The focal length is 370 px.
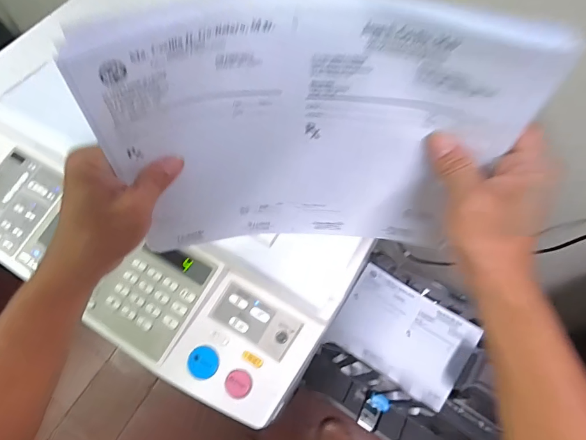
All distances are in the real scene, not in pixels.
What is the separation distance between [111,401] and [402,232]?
127.0 centimetres

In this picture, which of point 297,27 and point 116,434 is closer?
point 297,27

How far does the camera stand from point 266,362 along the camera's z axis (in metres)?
0.39

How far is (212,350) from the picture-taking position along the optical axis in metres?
0.39

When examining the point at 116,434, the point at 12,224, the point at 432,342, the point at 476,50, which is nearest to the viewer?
the point at 476,50

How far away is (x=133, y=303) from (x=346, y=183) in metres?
0.28

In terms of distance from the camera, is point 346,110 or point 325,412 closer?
point 346,110

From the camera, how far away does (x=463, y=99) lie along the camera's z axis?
0.792 ft

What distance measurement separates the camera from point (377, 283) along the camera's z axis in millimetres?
842

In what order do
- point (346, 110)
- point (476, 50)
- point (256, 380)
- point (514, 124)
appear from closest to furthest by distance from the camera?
point (476, 50)
point (514, 124)
point (346, 110)
point (256, 380)

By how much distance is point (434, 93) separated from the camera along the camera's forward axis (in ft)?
0.81

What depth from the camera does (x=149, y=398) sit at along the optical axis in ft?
4.05

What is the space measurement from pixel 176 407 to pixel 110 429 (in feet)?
0.72

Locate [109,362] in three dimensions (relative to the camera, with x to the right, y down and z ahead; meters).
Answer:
(-0.656, 0.511, 1.254)

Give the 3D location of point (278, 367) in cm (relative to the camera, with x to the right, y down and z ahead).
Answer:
(-1.5, 15.7, 38.3)

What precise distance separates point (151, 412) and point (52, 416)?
1.036ft

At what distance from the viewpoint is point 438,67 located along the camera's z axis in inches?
9.13

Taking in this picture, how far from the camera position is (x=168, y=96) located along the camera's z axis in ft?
0.80

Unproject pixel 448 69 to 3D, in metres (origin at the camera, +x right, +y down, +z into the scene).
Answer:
(0.094, -0.090, 0.230)

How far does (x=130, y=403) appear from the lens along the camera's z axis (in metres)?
1.22

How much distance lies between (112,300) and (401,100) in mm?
370

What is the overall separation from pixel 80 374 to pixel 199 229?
1.19m

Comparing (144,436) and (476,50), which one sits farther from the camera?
(144,436)
